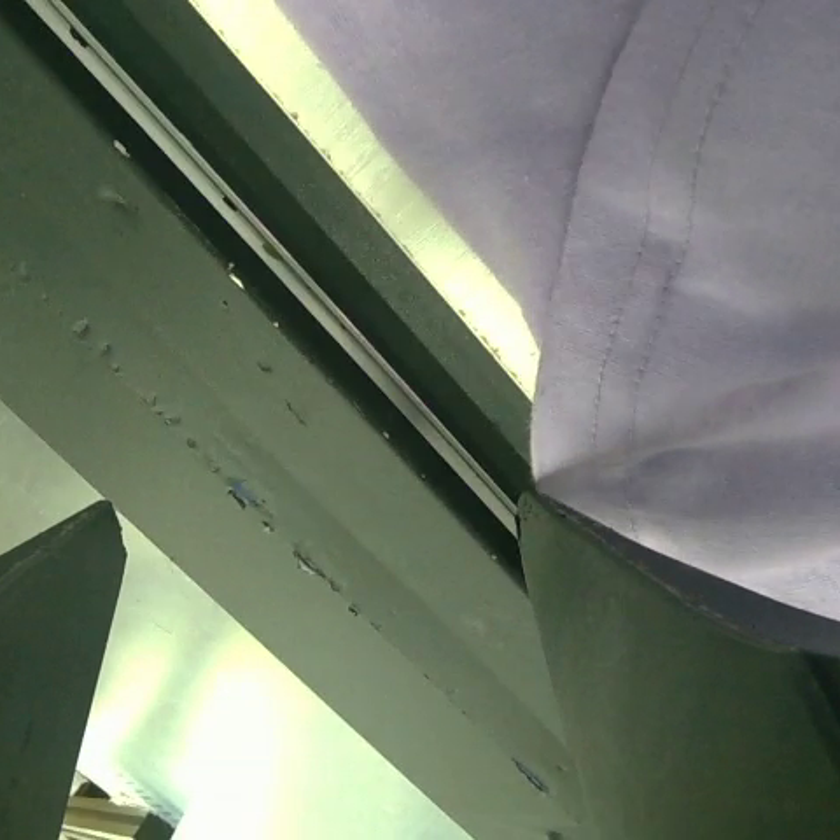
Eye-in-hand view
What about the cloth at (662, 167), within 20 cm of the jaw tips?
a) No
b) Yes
b
